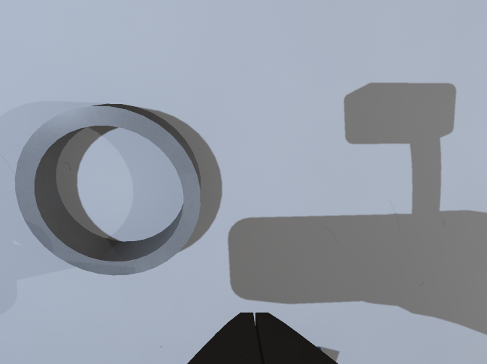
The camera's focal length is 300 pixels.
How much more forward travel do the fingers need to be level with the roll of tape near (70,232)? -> roughly 4.8cm
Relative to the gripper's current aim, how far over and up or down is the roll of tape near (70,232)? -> left 10.4cm; up 2.2cm
